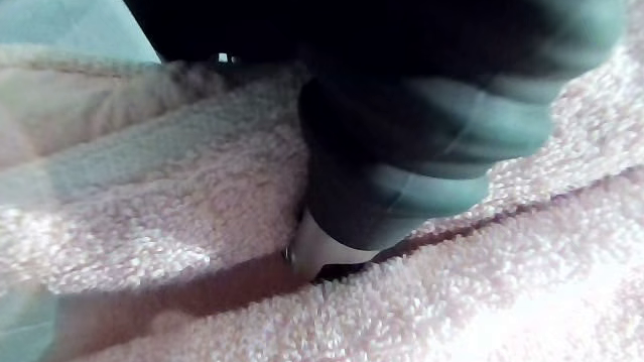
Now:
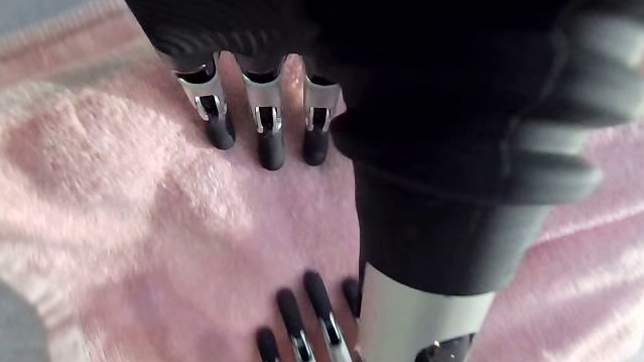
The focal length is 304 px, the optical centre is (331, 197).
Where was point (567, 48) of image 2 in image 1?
on the gripper
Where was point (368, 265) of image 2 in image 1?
on the gripper
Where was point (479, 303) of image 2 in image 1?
on the gripper
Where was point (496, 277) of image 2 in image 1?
on the gripper
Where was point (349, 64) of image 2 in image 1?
on the gripper
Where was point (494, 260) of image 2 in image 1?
on the gripper
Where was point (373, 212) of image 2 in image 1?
on the gripper
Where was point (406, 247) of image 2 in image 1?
on the gripper
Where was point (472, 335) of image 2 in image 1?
on the gripper
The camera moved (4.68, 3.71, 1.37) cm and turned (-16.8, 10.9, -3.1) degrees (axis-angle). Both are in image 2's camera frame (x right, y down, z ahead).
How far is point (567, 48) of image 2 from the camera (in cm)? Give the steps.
Same point in image 1: it moves with the camera, so can't triangulate
Depth by eye ≈ 4.5 cm
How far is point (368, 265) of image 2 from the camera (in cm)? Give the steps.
Same point in image 1: it moves with the camera, so can't triangulate
Depth by eye ≈ 8.3 cm
